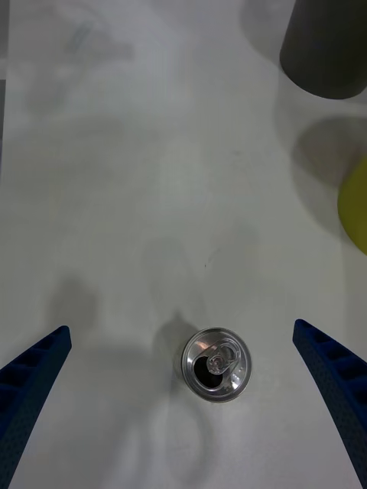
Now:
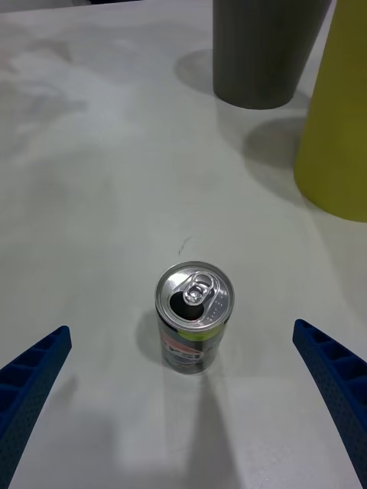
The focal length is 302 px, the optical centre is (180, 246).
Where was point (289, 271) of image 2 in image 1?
[303, 306]
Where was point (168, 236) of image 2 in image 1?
[198, 245]
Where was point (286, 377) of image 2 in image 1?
[273, 407]
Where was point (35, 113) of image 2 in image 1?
[76, 53]
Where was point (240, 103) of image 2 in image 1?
[305, 86]
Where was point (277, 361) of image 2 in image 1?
[269, 391]
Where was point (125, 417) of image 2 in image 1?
[134, 414]
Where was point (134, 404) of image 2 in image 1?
[143, 405]
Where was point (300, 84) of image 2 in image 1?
out of view
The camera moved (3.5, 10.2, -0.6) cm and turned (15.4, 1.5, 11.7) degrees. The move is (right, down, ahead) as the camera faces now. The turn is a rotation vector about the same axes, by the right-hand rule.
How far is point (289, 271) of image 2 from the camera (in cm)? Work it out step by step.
Same point in image 1: (303, 306)
Lens distortion: small
With the camera's turn undone = (303, 306) rotated by (-15.4, -1.5, -11.7) degrees = (323, 367)
Disparity in y = 367 - 271 = 96 px
Pixels from centre = 367 - 246 = 121 px
Depth = (focal length * move down - pixels from centre * move ahead) / disparity = (302 * 10.2 - 121 * (-0.6)) / 96 = (3080.4 - (-72.6)) / 96 = 3153 / 96 = 32.8 cm
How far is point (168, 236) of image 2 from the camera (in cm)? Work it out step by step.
Same point in image 1: (198, 245)
Lens distortion: small
With the camera's turn undone = (198, 245) rotated by (-15.4, -1.5, -11.7) degrees = (198, 324)
Disparity in y = 324 - 236 = 88 px
Pixels from centre = 324 - 246 = 78 px
Depth = (focal length * move down - pixels from centre * move ahead) / disparity = (302 * 10.2 - 78 * (-0.6)) / 88 = (3080.4 - (-46.8)) / 88 = 3127.2 / 88 = 35.5 cm
